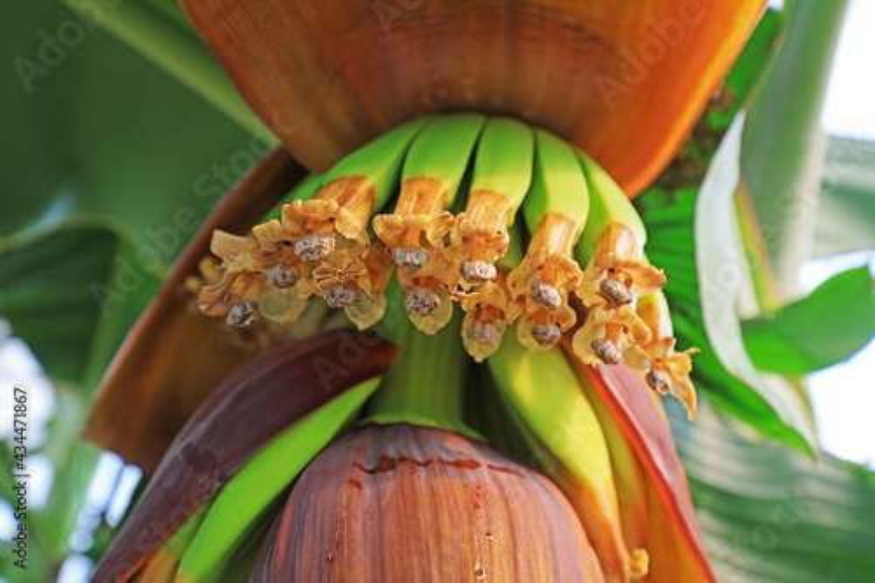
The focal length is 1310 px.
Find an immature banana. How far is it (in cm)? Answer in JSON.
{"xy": [490, 233], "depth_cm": 42.5}
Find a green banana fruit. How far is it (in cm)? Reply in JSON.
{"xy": [263, 485], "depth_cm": 44.0}
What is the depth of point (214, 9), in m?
0.48
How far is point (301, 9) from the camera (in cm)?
47.4
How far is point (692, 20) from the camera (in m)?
0.46
